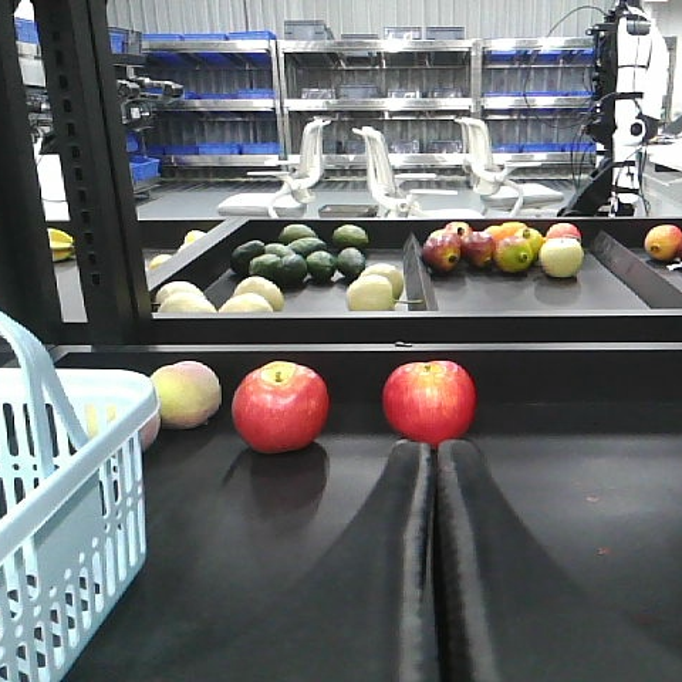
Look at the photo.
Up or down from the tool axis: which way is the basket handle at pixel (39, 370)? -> down
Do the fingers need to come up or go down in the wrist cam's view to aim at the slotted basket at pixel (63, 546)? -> down
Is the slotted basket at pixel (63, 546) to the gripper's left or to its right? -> left
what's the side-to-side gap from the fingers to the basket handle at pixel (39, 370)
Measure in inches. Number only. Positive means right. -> -8.5
